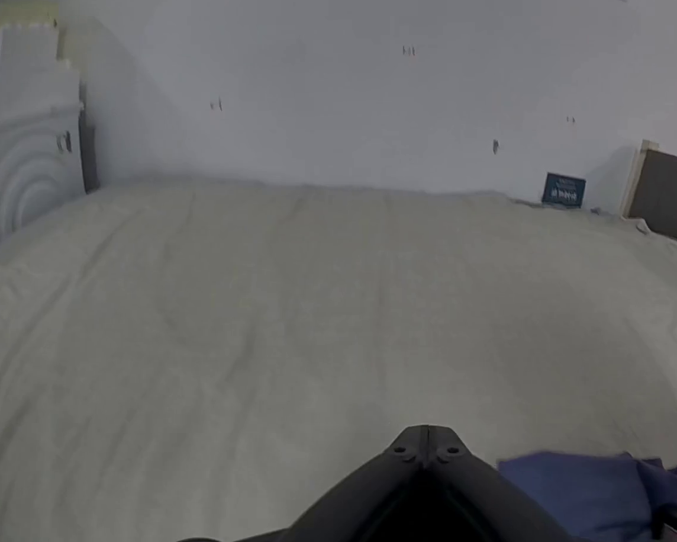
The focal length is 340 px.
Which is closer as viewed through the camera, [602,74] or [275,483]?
[275,483]

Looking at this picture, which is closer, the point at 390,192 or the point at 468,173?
the point at 390,192

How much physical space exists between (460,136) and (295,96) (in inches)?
22.44

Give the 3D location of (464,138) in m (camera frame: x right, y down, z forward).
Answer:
(0.403, -0.453, 1.019)

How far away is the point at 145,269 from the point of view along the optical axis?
1.656ft

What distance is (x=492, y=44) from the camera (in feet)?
2.826

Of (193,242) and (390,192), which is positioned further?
(390,192)

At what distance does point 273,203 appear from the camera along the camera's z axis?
0.828 meters

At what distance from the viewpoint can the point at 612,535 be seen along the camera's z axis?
11.9 cm

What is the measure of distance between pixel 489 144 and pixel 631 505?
1.118 m

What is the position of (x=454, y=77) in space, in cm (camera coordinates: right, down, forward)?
(34.2, -63.9, 93.6)

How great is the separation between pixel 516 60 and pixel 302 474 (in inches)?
48.51

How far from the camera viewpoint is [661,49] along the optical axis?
682mm

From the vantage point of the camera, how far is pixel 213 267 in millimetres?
511

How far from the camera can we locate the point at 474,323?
1.274 ft

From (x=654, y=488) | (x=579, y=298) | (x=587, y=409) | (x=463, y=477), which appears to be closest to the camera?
(x=463, y=477)

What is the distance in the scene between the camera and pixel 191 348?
0.350m

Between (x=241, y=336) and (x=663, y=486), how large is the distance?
1.400 ft

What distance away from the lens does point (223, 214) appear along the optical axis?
750 millimetres

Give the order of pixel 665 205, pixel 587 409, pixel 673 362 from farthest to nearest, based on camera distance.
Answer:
pixel 665 205 > pixel 673 362 > pixel 587 409

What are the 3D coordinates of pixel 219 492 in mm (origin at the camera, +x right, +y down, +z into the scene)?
(-99, 159, 210)

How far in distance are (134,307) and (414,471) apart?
17.65 inches

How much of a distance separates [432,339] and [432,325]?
2.5 centimetres
